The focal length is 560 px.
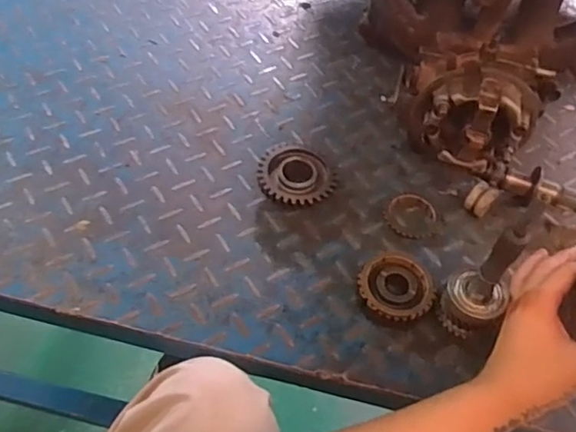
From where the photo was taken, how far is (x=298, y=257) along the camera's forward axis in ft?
1.784

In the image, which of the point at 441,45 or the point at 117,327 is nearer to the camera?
the point at 117,327

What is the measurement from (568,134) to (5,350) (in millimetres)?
1188

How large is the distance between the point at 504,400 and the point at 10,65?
0.647 m

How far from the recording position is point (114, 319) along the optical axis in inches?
19.78

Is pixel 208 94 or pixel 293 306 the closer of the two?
pixel 293 306

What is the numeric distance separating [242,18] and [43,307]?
45.4 centimetres

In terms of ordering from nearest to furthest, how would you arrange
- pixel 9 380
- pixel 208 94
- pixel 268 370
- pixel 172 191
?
pixel 268 370, pixel 172 191, pixel 208 94, pixel 9 380

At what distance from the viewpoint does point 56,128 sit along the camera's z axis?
0.621 m

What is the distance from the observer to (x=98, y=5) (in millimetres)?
754

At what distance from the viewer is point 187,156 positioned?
609 mm

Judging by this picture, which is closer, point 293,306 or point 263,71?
point 293,306

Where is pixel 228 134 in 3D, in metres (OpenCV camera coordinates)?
(-0.066, -0.091, 0.629)

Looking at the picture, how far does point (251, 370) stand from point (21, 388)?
75.3 centimetres

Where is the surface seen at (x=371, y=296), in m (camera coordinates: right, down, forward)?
(0.073, 0.070, 0.492)

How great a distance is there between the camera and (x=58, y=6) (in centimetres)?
74.9

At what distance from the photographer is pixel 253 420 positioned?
403 mm

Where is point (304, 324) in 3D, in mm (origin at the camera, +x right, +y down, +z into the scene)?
(14, 97, 502)

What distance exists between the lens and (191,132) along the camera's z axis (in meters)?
0.630

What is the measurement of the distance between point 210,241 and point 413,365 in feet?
0.720

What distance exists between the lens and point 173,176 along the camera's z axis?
59.0 centimetres

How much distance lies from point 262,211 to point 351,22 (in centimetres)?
33.4

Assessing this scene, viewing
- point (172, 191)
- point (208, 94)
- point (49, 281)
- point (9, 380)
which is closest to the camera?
point (49, 281)
